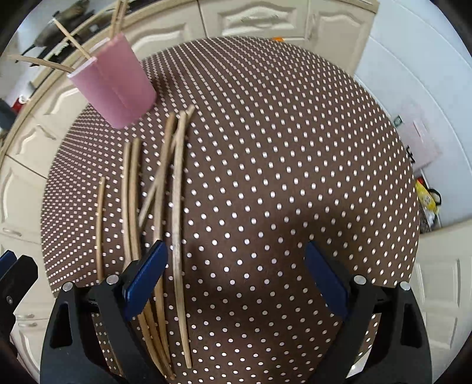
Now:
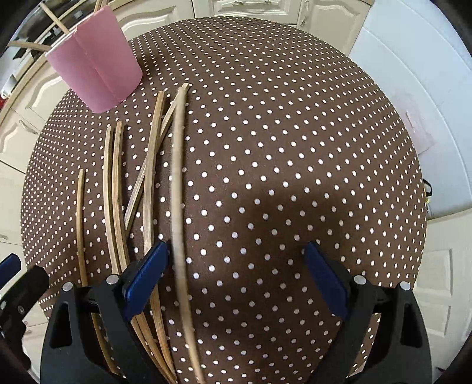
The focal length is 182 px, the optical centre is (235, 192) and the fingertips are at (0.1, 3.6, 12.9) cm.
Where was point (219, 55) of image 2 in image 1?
[223, 79]
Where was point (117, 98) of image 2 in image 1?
[134, 115]
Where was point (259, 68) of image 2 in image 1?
[258, 91]
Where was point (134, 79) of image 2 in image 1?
[148, 99]
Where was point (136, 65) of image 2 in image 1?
[150, 86]
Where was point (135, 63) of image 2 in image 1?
[149, 84]
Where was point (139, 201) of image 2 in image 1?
[151, 205]
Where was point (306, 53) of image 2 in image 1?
[303, 73]
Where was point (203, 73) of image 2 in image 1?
[208, 96]
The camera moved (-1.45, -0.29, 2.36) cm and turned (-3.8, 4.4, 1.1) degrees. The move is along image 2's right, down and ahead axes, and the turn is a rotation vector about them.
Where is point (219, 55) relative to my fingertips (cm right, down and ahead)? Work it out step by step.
In image 1: (223, 79)
Lens distortion: significant, but it mostly cancels in the depth
With the camera's turn undone = (223, 79) rotated by (3.8, -4.4, -1.1) degrees = (206, 61)
Shift in x = 206 - 219 = -13 px
Pixels from centre = 206 - 235 = -29 px
Depth = (focal length × move right - pixels from centre × move ahead) / shift = (182 × (-1.45) - (-29) × 2.36) / (-13) = (-263.9 - (-68.44)) / (-13) = -195.46 / (-13) = 15.0 cm
Right of the camera ≈ -1.6 cm
Down from the camera ≈ -14.3 cm
Offset = (right, down, depth) - fingertips = (-1.6, -14.3, 15.0) - (0.1, 3.6, 12.9) = (-1.7, -17.9, 2.1) cm
If I closed now, would that point be between the fingertips? no
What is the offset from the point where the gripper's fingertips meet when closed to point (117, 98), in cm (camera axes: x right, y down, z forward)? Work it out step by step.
In image 1: (134, 115)
Lens distortion: too large to triangulate
Estimated depth ≈ 13.9 cm
Right of the camera ≈ -12.1 cm
Down from the camera ≈ -9.6 cm
Offset = (right, down, depth) - fingertips = (-12.1, -9.6, 13.9) - (0.1, 3.6, 12.9) = (-12.2, -13.2, 1.0) cm
If I closed now, would that point be between the fingertips? no
